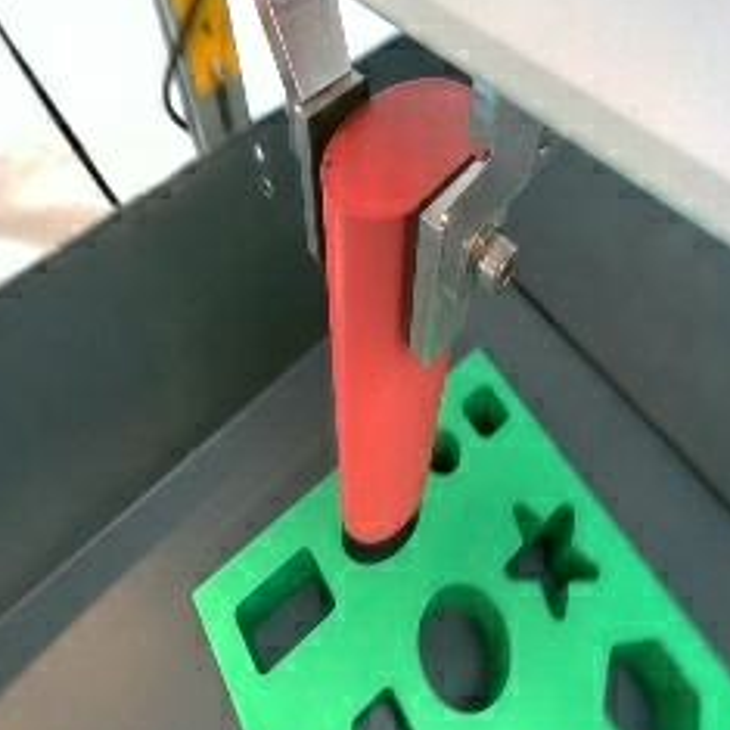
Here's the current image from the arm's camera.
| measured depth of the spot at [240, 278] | 347 mm. |
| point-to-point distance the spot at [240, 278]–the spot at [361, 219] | 251 mm. |
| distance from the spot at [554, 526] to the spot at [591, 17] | 299 mm. |
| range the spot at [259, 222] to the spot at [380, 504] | 198 mm. |
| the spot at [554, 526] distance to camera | 323 mm. |
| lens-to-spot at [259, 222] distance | 340 mm. |
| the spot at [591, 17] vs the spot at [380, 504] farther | The spot at [380, 504]. |
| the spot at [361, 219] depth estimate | 113 mm. |
